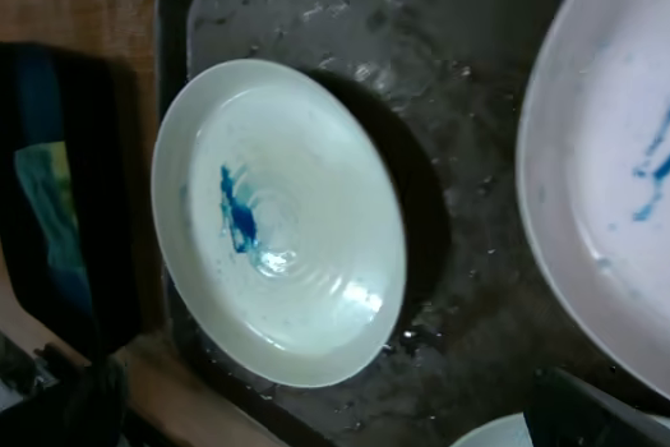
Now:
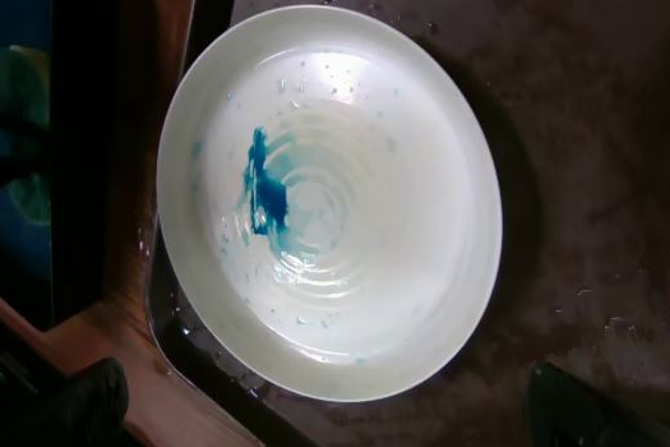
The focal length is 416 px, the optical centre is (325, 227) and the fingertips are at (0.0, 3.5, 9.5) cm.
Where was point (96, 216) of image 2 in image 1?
[122, 261]
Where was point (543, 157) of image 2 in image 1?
[432, 145]
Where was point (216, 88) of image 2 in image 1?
[186, 140]
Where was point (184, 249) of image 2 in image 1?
[188, 276]
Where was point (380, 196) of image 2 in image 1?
[319, 202]
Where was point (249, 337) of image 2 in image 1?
[248, 344]
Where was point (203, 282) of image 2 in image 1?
[208, 302]
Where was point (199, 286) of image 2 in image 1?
[204, 305]
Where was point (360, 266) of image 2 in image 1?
[318, 265]
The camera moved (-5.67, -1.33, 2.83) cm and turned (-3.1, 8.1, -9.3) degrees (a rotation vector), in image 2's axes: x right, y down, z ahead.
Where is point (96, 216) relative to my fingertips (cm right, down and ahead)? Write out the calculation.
Same point in image 1: (122, 261)
Lens distortion: small
With the camera's turn undone = (122, 261) rotated by (3.1, -8.1, 9.3) degrees = (42, 199)
Parallax in x = 42 - 96 = -54 px
Pixels from centre = 42 - 325 = -283 px
Depth = (focal length * move right - pixels from centre * move ahead) / parallax = (416 * (-5.67) - (-283) * 2.83) / (-54) = (-2358.72 - (-800.89)) / (-54) = -1557.83 / (-54) = 28.8 cm
Right of the camera ≈ -16.0 cm
Down from the camera ≈ -0.7 cm
Offset = (right, down, depth) - fingertips = (-16.0, -0.7, 28.8) - (0.0, 3.5, 9.5) = (-16.0, -4.2, 19.3) cm
Would closing now pinch that exact spot? no
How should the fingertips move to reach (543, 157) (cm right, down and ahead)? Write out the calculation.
Same point in image 1: (432, 145)
Lens distortion: small
With the camera's turn undone = (432, 145) rotated by (3.1, -8.1, 9.3) degrees = (385, 137)
Parallax in x = 385 - 543 = -158 px
Pixels from centre = 385 - 325 = 60 px
Depth = (focal length * move right - pixels from centre * move ahead) / parallax = (416 * (-5.67) - 60 * 2.83) / (-158) = (-2358.72 - 169.8) / (-158) = -2528.52 / (-158) = 16.0 cm
Right of the camera = (x - centre x) * depth / focal length = (543 - 325) * 16.0 / 416 = 8.4 cm
Down from the camera = (y - centre y) * depth / focal length = (157 - 227) * 16.0 / 416 = -2.7 cm
Offset = (right, down, depth) - fingertips = (8.4, -2.7, 16.0) - (0.0, 3.5, 9.5) = (8.4, -6.2, 6.5) cm
Would closing now pinch that exact spot? no
